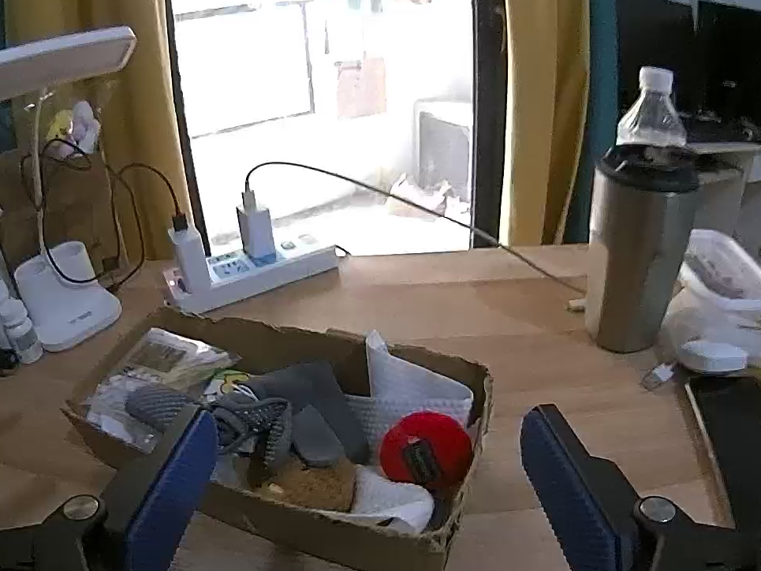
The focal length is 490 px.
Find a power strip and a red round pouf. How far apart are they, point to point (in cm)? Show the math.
Power strip: at (250, 276), depth ≈ 49.5 cm
Red round pouf: at (427, 447), depth ≈ 24.5 cm
Offset across the image ≈ 17.9 cm
Depth offset = 49.5 − 24.5 = 25.0 cm
Straight-line distance = √(offset across the image² + depth offset²) = √(17.9² + 25.0²) = 30.7 cm
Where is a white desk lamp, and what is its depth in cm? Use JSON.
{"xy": [65, 312], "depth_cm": 45.0}
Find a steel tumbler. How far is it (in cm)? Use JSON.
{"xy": [644, 252], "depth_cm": 32.5}
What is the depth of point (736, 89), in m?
1.24
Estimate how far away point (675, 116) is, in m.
0.37
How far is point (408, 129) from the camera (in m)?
2.01
